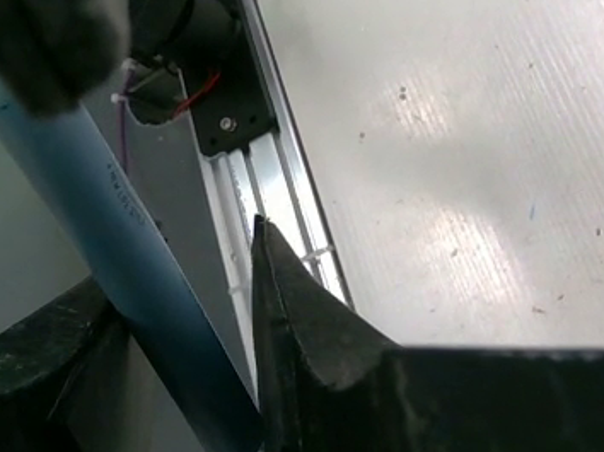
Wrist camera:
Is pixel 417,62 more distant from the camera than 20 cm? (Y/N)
Y

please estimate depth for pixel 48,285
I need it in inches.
24.6

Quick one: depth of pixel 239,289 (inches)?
20.3

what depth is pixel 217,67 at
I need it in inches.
21.1

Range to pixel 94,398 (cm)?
8.0

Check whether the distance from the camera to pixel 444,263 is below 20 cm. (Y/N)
N

